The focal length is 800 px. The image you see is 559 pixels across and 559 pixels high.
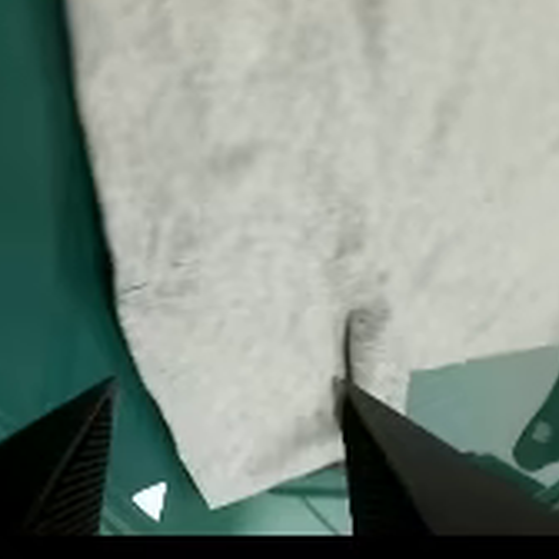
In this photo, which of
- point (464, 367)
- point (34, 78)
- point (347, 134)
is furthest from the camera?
point (464, 367)

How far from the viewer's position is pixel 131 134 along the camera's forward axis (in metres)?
0.273

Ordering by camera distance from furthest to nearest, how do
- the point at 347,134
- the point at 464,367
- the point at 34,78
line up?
1. the point at 464,367
2. the point at 347,134
3. the point at 34,78

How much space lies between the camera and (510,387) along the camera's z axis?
586 millimetres

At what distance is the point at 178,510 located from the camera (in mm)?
360

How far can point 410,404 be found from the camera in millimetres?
484

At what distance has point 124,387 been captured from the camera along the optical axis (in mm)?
312

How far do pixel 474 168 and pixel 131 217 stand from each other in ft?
0.730

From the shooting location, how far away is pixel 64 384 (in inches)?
11.34

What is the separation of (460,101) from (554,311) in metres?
0.225

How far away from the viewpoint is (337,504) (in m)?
0.459

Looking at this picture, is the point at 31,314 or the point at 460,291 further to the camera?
the point at 460,291

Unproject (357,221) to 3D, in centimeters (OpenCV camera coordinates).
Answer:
(3.7, -2.8, 38.0)

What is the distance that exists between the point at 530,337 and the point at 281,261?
0.926 feet

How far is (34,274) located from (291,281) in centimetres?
12.9

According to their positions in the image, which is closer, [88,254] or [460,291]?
[88,254]

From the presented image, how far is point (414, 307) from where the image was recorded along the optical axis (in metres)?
0.443

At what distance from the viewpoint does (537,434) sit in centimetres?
65.3

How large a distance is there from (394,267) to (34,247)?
20.8cm

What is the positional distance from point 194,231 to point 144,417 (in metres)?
0.081

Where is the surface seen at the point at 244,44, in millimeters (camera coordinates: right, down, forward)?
(-13, -87, 296)

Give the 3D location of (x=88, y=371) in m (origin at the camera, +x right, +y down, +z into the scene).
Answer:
(-0.071, 0.034, 0.294)

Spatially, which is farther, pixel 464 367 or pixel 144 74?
pixel 464 367
